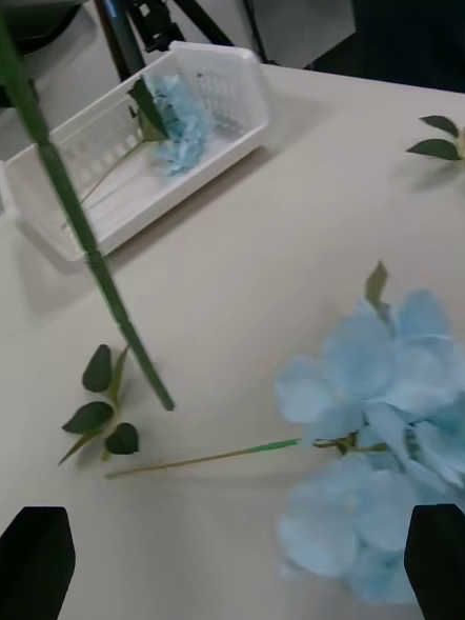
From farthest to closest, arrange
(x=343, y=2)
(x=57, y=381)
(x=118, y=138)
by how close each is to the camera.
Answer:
(x=343, y=2), (x=118, y=138), (x=57, y=381)

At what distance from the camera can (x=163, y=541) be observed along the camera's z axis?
29.4 centimetres

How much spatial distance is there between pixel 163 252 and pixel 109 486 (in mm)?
289

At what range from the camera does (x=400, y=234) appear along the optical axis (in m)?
0.392

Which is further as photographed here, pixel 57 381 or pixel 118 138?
pixel 118 138

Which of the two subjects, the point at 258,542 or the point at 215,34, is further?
the point at 215,34

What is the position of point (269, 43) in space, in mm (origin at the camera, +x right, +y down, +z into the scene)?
(207, -1480, 2289)

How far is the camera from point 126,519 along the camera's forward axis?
0.315 m

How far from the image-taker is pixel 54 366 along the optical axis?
0.465 m

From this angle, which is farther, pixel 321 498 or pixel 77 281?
pixel 77 281

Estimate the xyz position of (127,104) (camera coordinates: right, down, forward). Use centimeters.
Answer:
(-17.6, -34.6, 69.4)

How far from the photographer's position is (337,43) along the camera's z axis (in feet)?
8.091

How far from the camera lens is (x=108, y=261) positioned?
562mm

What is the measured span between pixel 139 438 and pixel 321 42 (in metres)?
2.732

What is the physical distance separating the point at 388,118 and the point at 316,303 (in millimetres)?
305

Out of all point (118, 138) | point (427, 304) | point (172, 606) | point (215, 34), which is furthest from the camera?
point (215, 34)

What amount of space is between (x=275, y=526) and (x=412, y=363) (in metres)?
0.150

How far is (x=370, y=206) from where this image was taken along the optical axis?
433 millimetres

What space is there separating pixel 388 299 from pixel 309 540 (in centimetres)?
21.9

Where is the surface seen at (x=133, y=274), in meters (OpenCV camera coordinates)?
(-0.125, -0.045, 0.521)

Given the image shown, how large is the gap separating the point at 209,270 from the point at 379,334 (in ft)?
0.940

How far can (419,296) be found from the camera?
0.228 metres

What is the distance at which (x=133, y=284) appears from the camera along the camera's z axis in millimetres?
507
